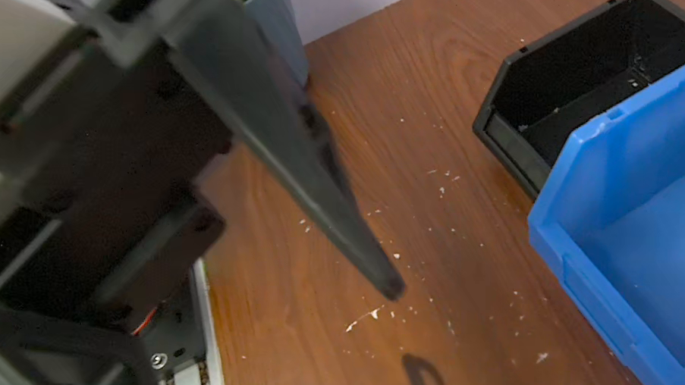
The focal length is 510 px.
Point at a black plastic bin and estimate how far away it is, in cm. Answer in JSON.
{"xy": [567, 76], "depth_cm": 47.8}
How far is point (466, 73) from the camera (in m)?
0.566
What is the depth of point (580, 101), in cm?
50.1
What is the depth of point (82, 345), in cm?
14.8
